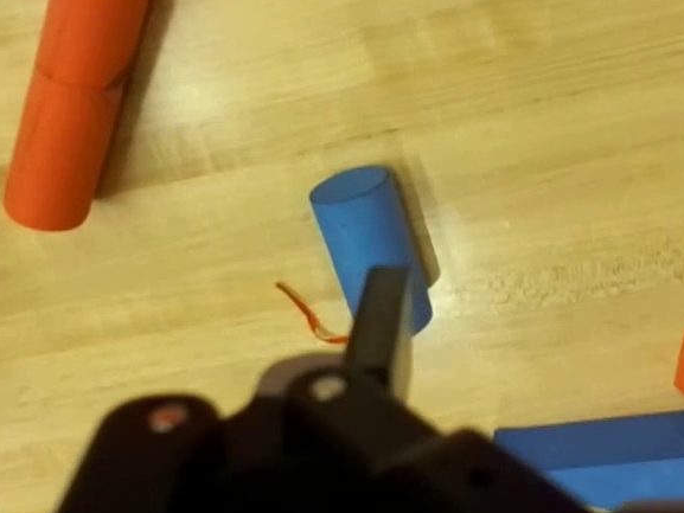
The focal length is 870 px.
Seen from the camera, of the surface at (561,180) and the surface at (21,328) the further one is the surface at (21,328).
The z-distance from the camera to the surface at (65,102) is 391 mm.
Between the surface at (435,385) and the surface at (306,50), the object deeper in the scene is the surface at (435,385).
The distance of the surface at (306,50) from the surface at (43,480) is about 317 mm.
